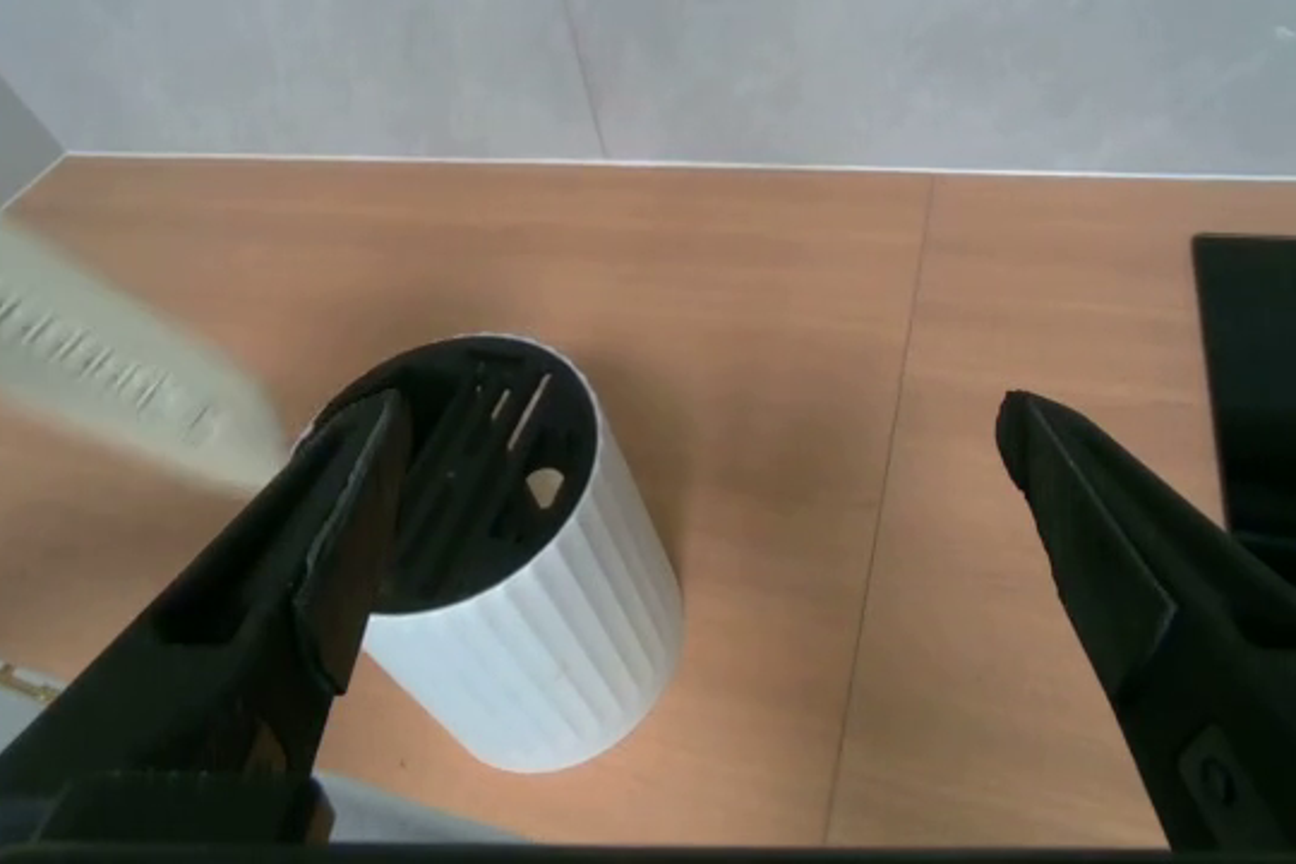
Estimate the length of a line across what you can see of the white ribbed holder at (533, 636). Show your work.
Actual size ≈ 14.8 cm
Edge pixels: (454, 732), (642, 505)
Size in the image = √((642 - 454)² + (732 - 505)²) = 295 px
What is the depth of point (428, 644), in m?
0.32
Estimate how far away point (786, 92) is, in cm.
66.1
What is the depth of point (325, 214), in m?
0.91
